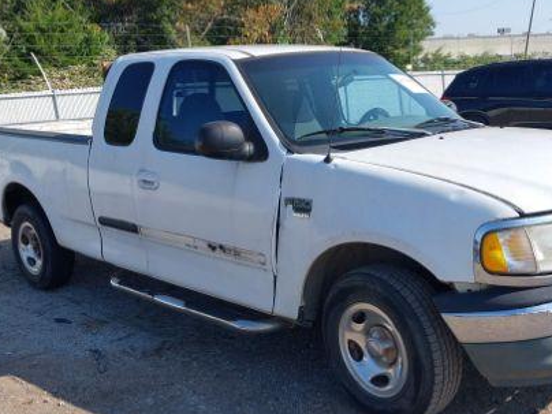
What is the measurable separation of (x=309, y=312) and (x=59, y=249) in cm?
312

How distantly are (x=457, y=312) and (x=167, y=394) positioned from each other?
1.97 metres

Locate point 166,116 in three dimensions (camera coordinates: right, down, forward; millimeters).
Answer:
(-734, -603, 5110)

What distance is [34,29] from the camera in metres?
19.9

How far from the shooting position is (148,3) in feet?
76.9

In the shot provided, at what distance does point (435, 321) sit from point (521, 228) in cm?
62

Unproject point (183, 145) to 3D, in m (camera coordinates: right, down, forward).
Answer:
(-0.59, -0.39, 4.90)

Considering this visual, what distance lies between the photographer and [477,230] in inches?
132

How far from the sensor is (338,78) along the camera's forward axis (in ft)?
16.1

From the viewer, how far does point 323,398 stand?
436cm

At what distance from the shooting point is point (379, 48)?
1266 inches

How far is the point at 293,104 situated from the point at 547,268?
1871mm

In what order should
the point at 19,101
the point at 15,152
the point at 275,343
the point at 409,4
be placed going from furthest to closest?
the point at 409,4, the point at 19,101, the point at 15,152, the point at 275,343

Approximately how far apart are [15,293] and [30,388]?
2.27 m

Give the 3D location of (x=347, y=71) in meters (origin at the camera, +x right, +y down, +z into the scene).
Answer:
(0.48, -0.90, 5.04)

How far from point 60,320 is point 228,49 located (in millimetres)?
2567

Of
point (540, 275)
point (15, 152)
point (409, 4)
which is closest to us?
point (540, 275)

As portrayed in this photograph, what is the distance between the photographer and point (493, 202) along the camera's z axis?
11.1 feet

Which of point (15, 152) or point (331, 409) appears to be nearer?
point (331, 409)

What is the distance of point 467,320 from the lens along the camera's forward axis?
3.41 meters

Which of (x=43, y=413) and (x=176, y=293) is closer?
(x=43, y=413)

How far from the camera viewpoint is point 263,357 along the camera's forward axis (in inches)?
198

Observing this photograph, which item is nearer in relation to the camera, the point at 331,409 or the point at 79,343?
the point at 331,409
